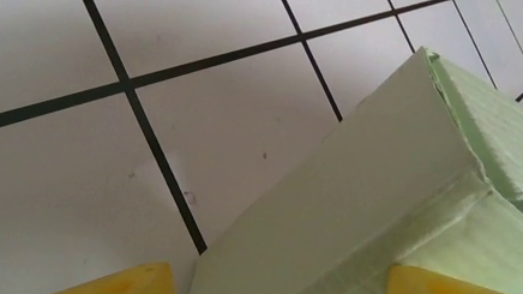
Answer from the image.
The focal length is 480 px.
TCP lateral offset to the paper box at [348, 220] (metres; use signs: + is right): 0.015
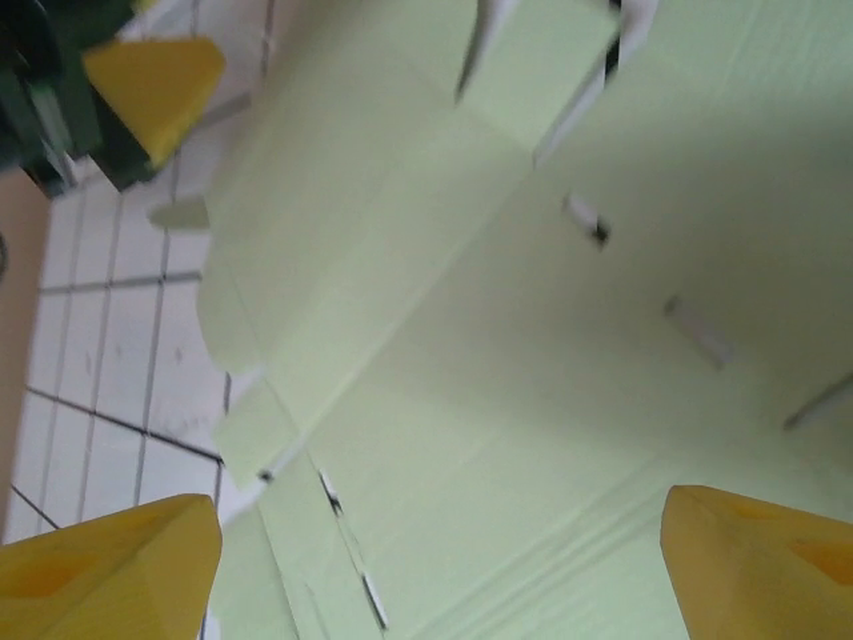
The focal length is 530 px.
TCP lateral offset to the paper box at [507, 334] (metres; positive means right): 0.023
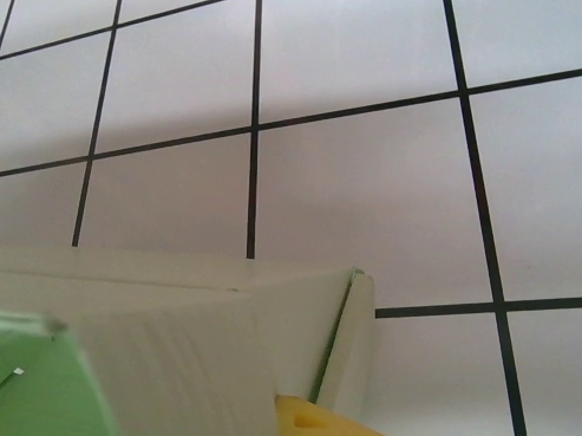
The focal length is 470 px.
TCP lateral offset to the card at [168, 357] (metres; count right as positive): -0.014
